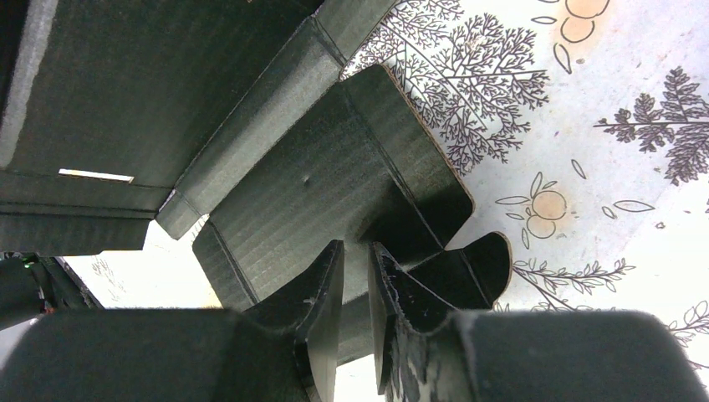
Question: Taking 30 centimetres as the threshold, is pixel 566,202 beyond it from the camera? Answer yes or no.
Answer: No

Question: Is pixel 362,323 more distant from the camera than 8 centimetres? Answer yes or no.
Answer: Yes

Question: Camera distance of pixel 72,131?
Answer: Depth: 13 centimetres.

